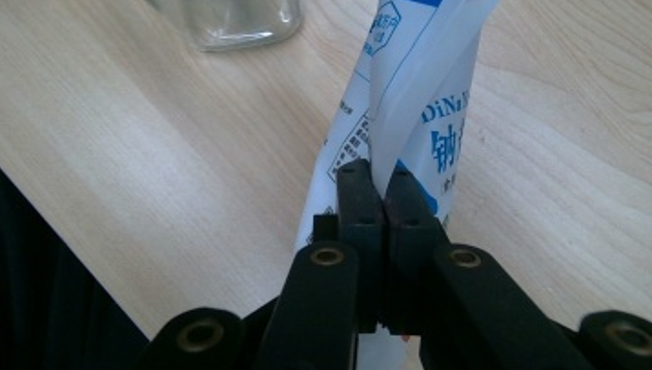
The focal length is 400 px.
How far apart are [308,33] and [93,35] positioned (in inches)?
5.16

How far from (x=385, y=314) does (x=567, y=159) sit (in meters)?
0.184

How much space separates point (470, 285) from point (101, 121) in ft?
0.785

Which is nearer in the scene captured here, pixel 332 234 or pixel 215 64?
pixel 332 234

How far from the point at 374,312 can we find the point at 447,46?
2.41 inches

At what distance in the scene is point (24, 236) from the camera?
0.826ft

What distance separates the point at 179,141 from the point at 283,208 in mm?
73

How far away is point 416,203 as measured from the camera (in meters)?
0.086

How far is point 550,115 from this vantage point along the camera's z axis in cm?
21.8

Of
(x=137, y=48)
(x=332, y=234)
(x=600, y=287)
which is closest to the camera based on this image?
(x=332, y=234)

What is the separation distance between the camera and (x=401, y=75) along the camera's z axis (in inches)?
3.66

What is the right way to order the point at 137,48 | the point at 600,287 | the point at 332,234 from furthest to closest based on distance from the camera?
the point at 137,48 > the point at 600,287 > the point at 332,234

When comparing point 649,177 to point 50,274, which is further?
point 50,274

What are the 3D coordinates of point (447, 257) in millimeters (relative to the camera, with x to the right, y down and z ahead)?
(22, 13, 72)

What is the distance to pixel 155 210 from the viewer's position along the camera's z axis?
231 mm

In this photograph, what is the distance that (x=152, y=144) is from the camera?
0.234 metres

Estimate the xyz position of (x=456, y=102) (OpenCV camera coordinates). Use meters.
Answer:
(0.036, -0.023, 0.108)

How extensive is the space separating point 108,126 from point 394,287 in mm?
218

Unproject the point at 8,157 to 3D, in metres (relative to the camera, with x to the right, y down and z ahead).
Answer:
(-0.189, -0.016, 0.240)

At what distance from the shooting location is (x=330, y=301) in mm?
61

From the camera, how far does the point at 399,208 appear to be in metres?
0.084

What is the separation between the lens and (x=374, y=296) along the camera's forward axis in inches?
3.23

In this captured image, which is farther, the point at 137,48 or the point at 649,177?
the point at 137,48
